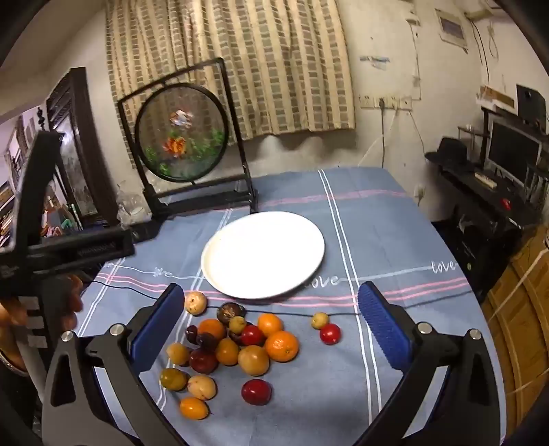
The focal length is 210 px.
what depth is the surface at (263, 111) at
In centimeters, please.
About 104 centimeters.
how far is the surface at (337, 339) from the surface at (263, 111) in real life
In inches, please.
About 44 inches.
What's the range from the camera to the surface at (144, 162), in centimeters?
About 55 centimeters.
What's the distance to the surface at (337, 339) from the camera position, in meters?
About 0.26 meters.
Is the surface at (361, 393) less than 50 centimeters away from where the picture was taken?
Yes.
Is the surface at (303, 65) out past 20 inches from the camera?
Yes.
